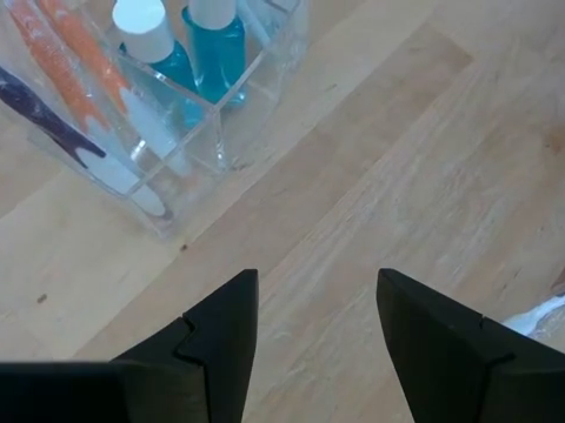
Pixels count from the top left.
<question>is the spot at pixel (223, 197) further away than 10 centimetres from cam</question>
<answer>yep</answer>
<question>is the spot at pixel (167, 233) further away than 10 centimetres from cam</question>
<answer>yep</answer>
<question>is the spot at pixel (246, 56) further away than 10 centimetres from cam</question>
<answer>yep</answer>
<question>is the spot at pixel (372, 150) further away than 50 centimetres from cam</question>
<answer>nope</answer>
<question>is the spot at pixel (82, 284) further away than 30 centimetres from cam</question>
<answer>nope</answer>
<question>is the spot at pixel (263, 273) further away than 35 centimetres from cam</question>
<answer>nope</answer>
